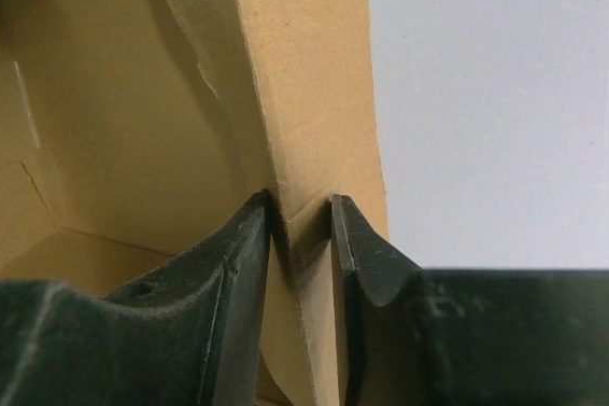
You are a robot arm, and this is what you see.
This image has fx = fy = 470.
Q1. What's the straight-line gap from fingertip to the cardboard at pixel x=132, y=72? Round it.
A1. 15 centimeters

